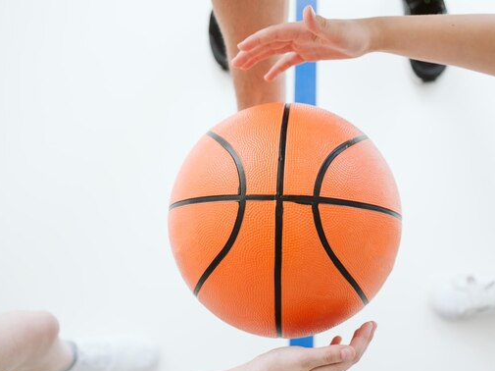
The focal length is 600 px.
Operator: How far does the surface at (341, 219) lie from the point of view of this shot?
Robot: about 0.74 m
Operator: How far into the scene is the black shoe @ (218, 43), counting from the camera?
Robot: about 1.26 m
Operator: For this image, determine the depth of the surface at (161, 42).
Robot: about 1.31 m
Operator: Depth estimate for the surface at (96, 252), please.
Robot: about 1.15 m
